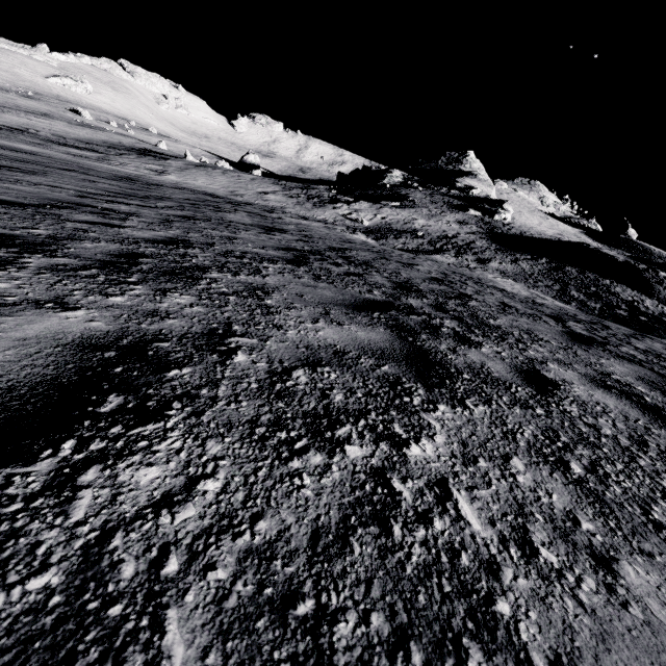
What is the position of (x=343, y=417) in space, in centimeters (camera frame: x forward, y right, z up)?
(156, 5, -40)

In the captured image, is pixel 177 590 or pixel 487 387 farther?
pixel 487 387

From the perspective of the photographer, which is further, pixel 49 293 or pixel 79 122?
pixel 79 122

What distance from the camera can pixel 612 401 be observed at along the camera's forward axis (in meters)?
2.87

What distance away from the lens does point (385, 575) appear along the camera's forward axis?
2.90ft

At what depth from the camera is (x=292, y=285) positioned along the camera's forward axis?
4094mm

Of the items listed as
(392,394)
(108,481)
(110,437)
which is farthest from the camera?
(392,394)

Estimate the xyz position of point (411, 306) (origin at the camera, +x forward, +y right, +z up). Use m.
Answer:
(4.77, 1.12, 0.38)

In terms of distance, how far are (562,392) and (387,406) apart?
187 centimetres

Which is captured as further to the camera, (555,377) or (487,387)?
(555,377)

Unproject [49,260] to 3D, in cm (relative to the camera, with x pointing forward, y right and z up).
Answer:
(265, -226, 58)

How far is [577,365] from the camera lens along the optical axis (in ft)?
12.5

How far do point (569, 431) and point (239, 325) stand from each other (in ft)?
7.38

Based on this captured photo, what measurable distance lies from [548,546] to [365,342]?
5.79 ft

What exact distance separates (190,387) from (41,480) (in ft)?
2.05

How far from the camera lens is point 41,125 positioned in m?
33.6

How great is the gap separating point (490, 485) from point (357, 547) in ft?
2.34

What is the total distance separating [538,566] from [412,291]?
5436mm

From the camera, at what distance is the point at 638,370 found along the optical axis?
4.39m

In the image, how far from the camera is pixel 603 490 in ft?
5.05

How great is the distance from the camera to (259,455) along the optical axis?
1.19 meters

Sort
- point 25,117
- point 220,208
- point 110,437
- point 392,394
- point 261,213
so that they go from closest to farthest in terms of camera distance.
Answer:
1. point 110,437
2. point 392,394
3. point 220,208
4. point 261,213
5. point 25,117

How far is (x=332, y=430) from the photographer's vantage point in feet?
4.75
